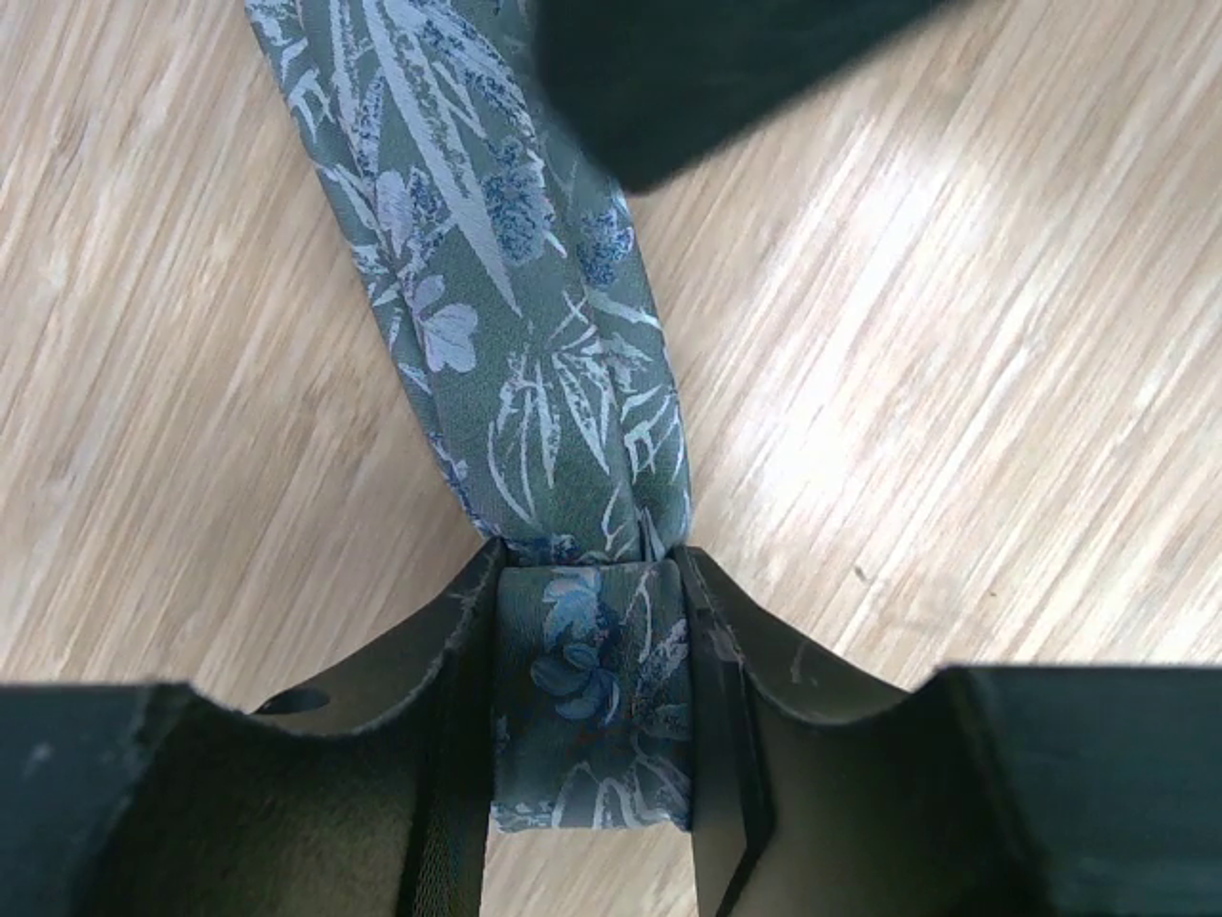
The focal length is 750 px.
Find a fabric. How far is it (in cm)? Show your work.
Location: (493, 243)
Edges: (422, 424), (663, 349)
Span in the image = √((663 − 422)² + (424 − 349)²) = 252 px
Physical span ≈ 4.7 cm
Depth = focal length × physical span / span in the image = 750 × 4.7 / 252 = 14.0 cm
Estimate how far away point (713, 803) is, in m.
0.081
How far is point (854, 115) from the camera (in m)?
0.139
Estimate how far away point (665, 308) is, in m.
0.144
